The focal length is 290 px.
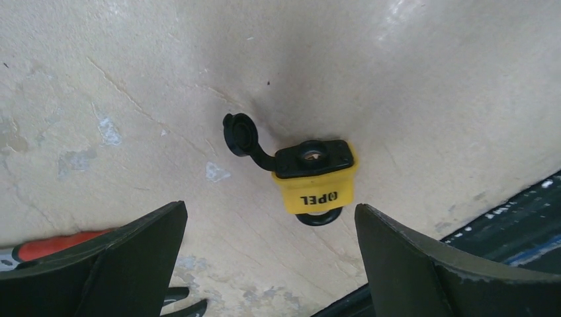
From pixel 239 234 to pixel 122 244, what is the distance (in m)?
0.14

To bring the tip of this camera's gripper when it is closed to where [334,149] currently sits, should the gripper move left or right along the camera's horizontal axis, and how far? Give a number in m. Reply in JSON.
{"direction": "right", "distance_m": 0.037}

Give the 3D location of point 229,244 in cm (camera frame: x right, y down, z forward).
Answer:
(-4.6, 6.9, 23.6)

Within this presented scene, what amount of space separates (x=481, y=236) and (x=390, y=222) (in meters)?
0.16

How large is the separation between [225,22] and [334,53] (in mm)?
56

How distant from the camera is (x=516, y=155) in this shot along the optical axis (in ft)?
0.60

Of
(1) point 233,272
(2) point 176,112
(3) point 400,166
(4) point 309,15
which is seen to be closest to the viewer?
(4) point 309,15

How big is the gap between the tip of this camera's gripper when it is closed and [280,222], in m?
0.08

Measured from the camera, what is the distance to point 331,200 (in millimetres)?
170

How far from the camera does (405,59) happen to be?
147mm

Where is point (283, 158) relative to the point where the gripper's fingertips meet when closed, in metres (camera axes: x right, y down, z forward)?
(0.007, -0.026, 0.016)

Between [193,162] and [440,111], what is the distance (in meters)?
0.15

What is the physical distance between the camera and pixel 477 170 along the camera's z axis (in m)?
0.19

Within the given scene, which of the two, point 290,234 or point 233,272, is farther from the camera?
point 233,272

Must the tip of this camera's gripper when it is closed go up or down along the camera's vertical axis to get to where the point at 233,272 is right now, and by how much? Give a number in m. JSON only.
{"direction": "down", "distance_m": 0.078}

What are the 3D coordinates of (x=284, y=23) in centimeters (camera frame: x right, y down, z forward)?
(0.0, -6.7, 13.8)

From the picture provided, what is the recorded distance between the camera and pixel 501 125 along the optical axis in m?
0.17

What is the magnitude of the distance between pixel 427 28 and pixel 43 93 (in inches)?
8.27

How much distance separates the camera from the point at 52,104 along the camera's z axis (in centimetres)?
16.3

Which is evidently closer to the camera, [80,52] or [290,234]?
[80,52]

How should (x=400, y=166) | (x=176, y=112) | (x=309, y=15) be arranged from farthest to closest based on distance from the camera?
(x=400, y=166)
(x=176, y=112)
(x=309, y=15)

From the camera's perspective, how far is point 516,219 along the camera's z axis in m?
0.21

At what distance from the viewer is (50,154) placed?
0.18 meters

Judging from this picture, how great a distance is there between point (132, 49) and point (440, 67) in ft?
0.53

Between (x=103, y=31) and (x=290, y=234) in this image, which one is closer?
(x=103, y=31)

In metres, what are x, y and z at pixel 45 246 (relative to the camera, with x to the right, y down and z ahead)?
(-0.191, 0.068, 0.224)

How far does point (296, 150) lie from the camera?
16.5 cm
